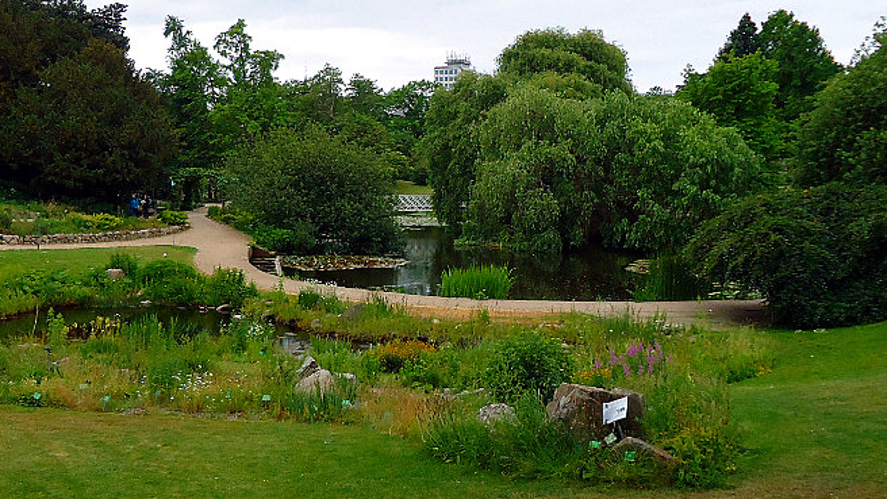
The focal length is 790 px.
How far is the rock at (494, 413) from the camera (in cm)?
684.2
